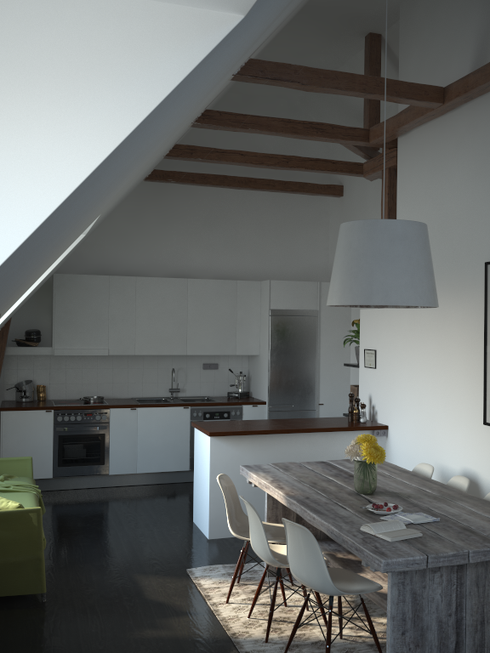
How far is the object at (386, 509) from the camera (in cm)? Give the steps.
Opposite edges: (367, 510), (402, 507)
True size ≈ 19.6 cm
Size in the image = √((402 - 367)² + (510 - 507)²) = 35 px
Focal length ≈ 750 px
Distance from the camera = focal length × true size / size in the image = 750 × 19.6 / 35 = 420.0 cm
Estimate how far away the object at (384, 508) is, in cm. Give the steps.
Opposite edges: (367, 508), (401, 507)
True size ≈ 19.2 cm
Size in the image = √((401 - 367)² + (508 - 507)²) = 34 px
Distance from the camera = focal length × true size / size in the image = 750 × 19.2 / 34 = 423.5 cm
